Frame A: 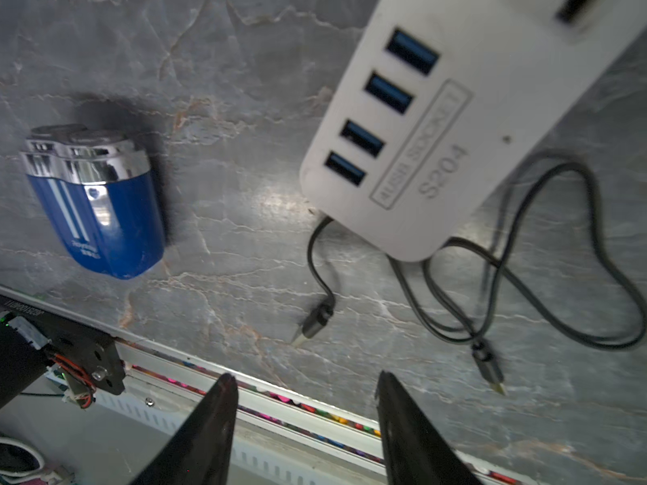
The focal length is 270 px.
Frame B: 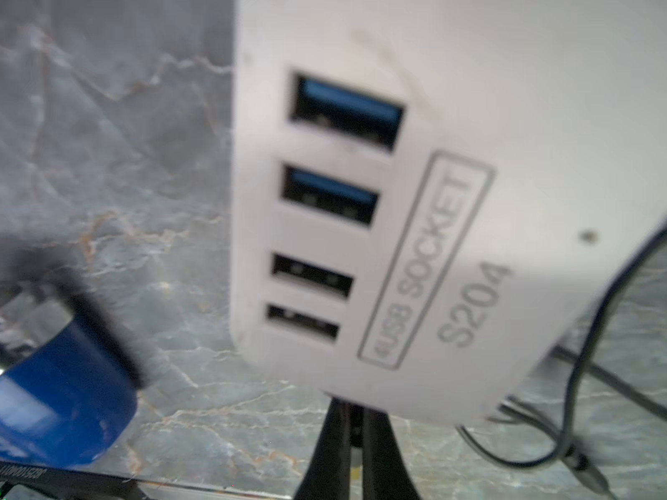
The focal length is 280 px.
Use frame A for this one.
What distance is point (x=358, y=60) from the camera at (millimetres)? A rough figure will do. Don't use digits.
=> Seventy-one millimetres
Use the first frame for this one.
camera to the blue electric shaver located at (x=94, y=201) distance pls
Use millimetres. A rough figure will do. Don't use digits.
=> One hundred eleven millimetres
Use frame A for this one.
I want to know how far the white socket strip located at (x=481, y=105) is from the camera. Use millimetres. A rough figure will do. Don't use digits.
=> Seventy millimetres
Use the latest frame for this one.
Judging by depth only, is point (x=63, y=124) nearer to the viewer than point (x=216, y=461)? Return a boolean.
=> True
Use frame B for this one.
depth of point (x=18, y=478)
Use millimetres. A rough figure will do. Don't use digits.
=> Two hundred twenty-four millimetres
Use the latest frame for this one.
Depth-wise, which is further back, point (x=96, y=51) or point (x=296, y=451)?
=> Point (x=296, y=451)
